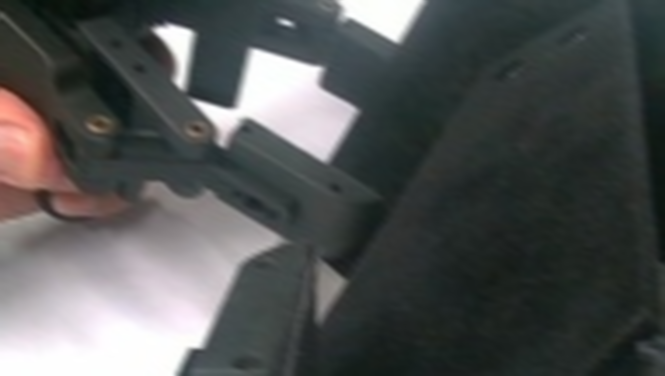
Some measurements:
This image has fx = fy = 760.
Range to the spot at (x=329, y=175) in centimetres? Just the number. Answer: 18.9
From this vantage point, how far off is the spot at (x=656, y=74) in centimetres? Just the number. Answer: 16.1
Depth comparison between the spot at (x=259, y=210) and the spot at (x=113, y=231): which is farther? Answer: spot at (x=113, y=231)
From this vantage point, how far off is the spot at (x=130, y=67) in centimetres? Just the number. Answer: 19.6
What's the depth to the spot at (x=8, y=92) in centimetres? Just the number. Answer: 20.6
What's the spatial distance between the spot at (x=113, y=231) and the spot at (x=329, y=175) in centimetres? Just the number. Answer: 13.2
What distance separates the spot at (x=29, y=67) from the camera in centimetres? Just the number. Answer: 19.2
